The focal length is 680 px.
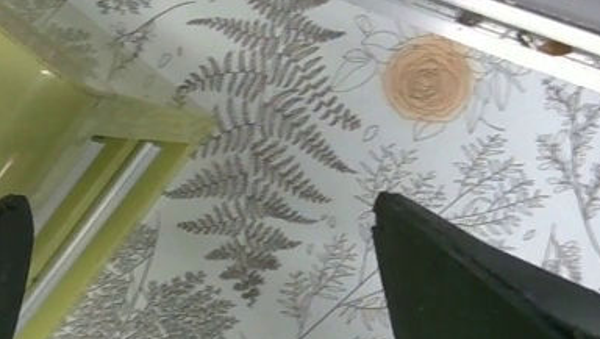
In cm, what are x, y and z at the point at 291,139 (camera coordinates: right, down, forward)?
(-0.5, -1.5, 33.6)

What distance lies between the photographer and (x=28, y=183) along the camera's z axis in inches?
6.84

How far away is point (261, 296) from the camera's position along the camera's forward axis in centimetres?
33.8

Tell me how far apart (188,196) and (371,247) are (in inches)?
3.66

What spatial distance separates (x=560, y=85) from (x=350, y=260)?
0.125m

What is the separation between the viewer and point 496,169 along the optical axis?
0.328 m

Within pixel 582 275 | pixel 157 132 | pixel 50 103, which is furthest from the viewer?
pixel 582 275

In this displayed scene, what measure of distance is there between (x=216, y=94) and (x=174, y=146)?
1.56 inches

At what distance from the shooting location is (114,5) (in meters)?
0.343

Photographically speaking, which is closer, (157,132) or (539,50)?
(157,132)

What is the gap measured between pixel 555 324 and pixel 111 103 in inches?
5.45

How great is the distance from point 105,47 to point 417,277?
26.3 centimetres

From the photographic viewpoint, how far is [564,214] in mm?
326

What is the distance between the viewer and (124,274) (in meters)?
0.343

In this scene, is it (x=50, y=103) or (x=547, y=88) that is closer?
(x=50, y=103)

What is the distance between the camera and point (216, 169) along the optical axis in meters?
0.339

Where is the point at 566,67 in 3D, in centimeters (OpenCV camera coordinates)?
(12.0, -4.7, 32.6)

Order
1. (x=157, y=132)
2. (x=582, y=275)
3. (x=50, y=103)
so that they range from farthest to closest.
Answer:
(x=582, y=275) → (x=157, y=132) → (x=50, y=103)

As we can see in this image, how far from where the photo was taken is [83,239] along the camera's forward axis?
0.273m

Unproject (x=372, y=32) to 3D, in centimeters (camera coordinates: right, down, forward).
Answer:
(3.4, -6.7, 33.2)

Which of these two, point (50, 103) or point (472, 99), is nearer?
point (50, 103)

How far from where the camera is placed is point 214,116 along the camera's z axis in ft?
1.110

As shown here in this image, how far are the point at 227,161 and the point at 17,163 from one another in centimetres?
17.5
